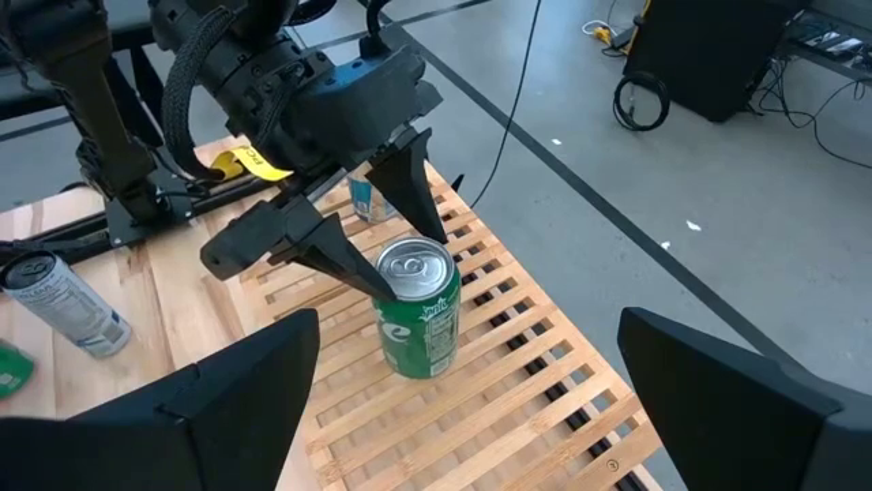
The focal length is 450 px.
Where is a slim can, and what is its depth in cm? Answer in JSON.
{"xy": [41, 281], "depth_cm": 47.3}
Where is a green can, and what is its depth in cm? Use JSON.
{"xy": [418, 319], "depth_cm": 30.0}
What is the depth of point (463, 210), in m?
0.51
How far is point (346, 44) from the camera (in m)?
2.81
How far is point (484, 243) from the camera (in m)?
0.48
